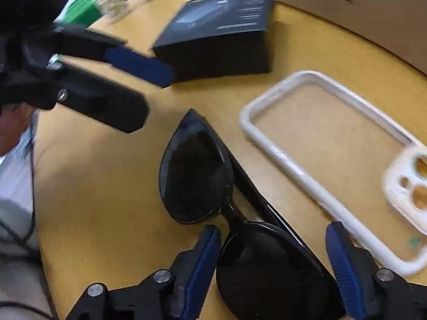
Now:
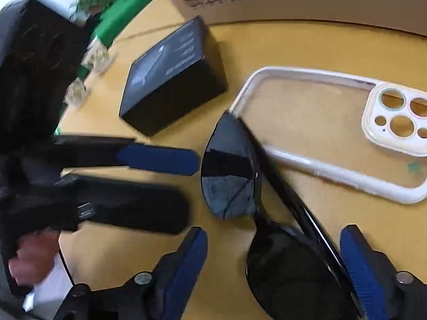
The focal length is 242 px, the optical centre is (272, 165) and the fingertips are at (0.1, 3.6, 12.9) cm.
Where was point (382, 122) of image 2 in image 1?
[404, 184]
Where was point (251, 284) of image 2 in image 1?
[221, 288]
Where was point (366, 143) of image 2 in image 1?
[380, 196]
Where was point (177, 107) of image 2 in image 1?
[214, 66]
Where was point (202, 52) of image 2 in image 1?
[265, 24]
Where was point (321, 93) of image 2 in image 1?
[358, 125]
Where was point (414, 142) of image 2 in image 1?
[425, 217]
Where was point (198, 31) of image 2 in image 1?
[269, 3]
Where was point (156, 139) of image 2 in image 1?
[179, 87]
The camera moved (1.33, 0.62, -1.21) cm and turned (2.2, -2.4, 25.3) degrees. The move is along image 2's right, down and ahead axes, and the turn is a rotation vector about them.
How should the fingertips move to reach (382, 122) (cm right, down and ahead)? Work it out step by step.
Same point in image 1: (404, 184)
Lens distortion: too large to triangulate
Depth by eye ≈ 13.4 cm
Right of the camera ≈ 6.6 cm
Down from the camera ≈ -2.6 cm
From the fingertips = (right, down, depth) - fingertips = (6.6, -2.6, 13.4) - (0.1, 3.6, 12.9) = (6.5, -6.2, 0.5) cm
Would closing now pinch that exact spot? no
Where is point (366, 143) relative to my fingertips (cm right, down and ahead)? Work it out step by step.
Same point in image 1: (380, 196)
Lens distortion: too large to triangulate
Depth by eye ≈ 13.5 cm
Right of the camera ≈ 5.6 cm
Down from the camera ≈ -1.3 cm
From the fingertips = (right, down, depth) - fingertips = (5.6, -1.3, 13.5) - (0.1, 3.6, 12.9) = (5.5, -4.9, 0.6) cm
Would closing now pinch that exact spot? no
